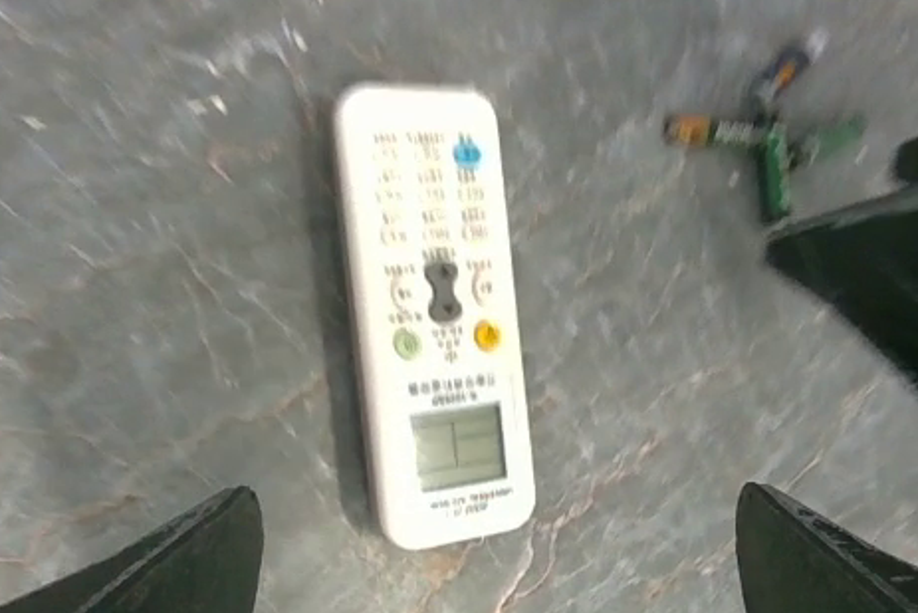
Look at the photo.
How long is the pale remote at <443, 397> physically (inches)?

Around 5.1 inches

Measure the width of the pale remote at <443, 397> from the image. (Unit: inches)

Around 1.9 inches

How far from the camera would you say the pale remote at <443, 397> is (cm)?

Around 24.8 centimeters

